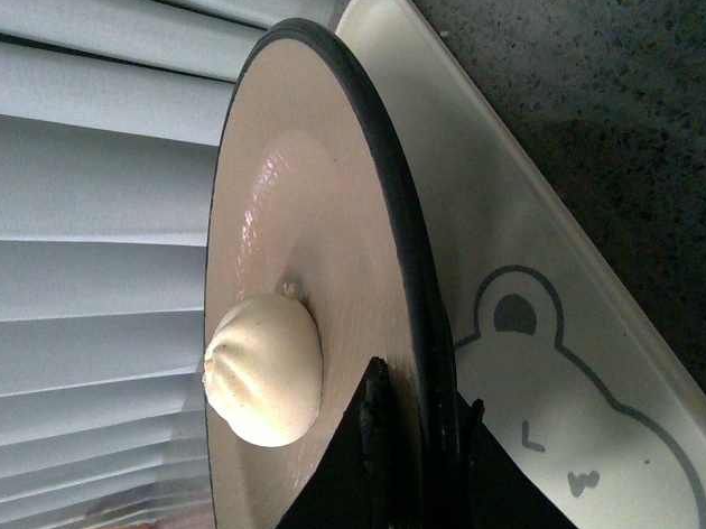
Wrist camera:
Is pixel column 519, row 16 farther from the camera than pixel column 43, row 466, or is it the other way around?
The more distant is pixel column 43, row 466.
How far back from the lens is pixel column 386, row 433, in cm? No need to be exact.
It's about 7 centimetres away.
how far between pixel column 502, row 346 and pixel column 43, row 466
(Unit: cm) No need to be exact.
86 centimetres
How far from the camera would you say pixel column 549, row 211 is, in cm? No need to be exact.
Looks like 12 centimetres.
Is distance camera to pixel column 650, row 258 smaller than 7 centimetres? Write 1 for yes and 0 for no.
0
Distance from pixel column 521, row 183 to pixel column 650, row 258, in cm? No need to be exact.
That's roughly 4 centimetres.
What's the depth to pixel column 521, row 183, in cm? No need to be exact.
Depth: 13 centimetres.
